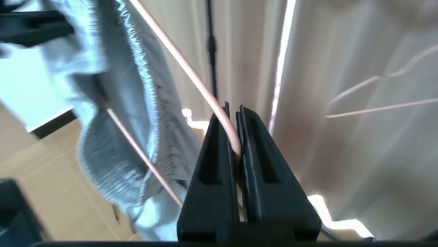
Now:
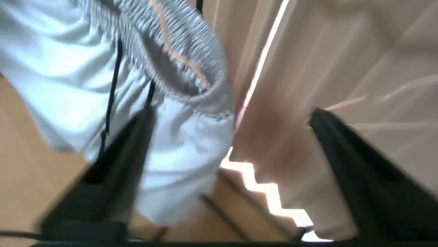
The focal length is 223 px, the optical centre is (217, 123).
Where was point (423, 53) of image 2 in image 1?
out of view
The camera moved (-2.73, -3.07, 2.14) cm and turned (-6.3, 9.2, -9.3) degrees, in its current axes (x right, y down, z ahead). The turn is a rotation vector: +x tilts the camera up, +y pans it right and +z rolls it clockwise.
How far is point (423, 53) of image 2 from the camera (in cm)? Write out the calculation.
Match in image 1: out of view, so can't triangulate
Estimated depth: about 50.9 cm
